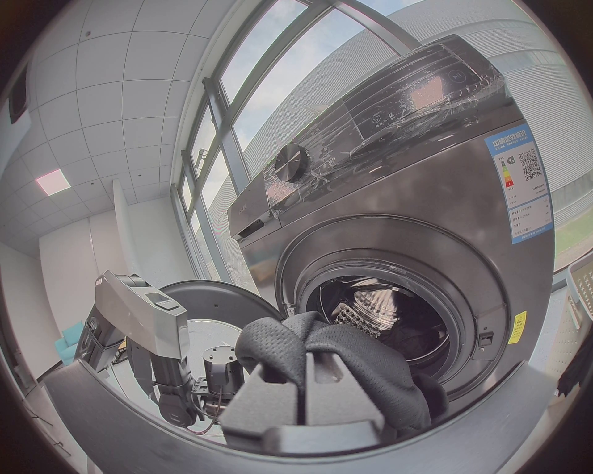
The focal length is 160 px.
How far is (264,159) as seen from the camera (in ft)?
4.161

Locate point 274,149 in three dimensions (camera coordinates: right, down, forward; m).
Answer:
(-0.178, -0.686, 1.159)

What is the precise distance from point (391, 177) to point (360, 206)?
0.168ft

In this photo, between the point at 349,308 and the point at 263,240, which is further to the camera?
the point at 349,308

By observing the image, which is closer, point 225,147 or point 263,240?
point 263,240

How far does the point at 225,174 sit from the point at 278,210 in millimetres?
1720

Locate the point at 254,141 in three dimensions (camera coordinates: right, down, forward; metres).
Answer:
(-0.390, -0.867, 1.294)

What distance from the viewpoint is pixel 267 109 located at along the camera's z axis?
1080mm

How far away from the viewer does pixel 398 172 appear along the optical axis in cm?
14.9

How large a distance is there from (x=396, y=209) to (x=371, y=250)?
0.068 m

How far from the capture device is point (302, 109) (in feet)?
2.933

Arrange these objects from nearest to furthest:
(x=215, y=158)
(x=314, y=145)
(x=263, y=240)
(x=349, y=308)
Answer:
(x=314, y=145)
(x=263, y=240)
(x=349, y=308)
(x=215, y=158)

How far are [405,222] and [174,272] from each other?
3789 mm

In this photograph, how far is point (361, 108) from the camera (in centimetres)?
15.0

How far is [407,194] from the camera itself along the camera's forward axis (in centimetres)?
15.1

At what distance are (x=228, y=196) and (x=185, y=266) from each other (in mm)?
2229

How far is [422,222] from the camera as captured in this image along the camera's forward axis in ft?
0.490

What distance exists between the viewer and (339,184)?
0.646ft

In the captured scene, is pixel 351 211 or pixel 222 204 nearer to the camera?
pixel 351 211

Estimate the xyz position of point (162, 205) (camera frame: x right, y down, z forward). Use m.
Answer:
(-3.071, -0.721, 2.964)

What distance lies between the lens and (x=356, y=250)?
8.82 inches

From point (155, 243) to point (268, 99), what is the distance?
11.263 ft

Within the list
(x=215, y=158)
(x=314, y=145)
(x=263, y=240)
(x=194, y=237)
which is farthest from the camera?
(x=194, y=237)
